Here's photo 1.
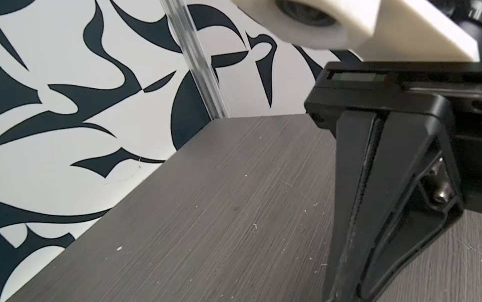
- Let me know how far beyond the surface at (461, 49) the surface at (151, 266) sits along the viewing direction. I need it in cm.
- Approximately 39.1 centimetres.
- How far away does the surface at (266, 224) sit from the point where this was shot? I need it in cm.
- Approximately 47.1 centimetres.
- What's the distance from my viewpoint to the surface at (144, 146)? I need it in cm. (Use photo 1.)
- Approximately 77.8 centimetres.
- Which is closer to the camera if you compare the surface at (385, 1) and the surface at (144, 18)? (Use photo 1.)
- The surface at (385, 1).
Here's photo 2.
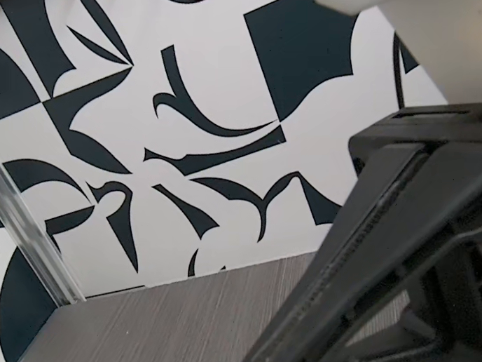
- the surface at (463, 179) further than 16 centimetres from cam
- No.
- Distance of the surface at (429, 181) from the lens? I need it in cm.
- Approximately 11.6 centimetres.
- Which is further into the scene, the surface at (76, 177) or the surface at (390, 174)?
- The surface at (76, 177).
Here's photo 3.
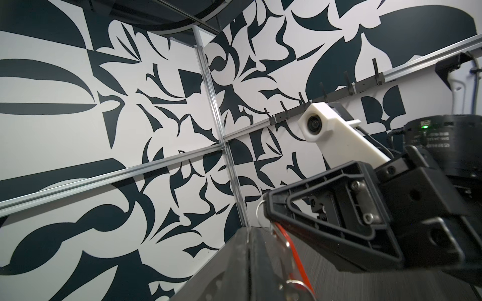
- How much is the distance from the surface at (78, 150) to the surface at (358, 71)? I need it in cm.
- Approximately 88.6 centimetres.
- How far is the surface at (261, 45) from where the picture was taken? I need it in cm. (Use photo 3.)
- Approximately 74.7 centimetres.
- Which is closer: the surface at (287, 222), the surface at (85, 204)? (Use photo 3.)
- The surface at (287, 222).
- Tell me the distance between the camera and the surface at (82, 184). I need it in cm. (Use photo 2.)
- Approximately 75.0 centimetres.
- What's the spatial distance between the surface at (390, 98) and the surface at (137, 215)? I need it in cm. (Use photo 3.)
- Approximately 88.2 centimetres.
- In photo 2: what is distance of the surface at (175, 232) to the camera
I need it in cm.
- Approximately 75.5 centimetres.
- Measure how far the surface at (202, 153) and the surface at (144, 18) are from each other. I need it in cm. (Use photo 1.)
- Approximately 29.1 centimetres.
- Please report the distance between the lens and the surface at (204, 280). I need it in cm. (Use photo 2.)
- Approximately 68.1 centimetres.
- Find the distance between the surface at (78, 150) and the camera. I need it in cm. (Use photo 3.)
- Approximately 46.9 centimetres.
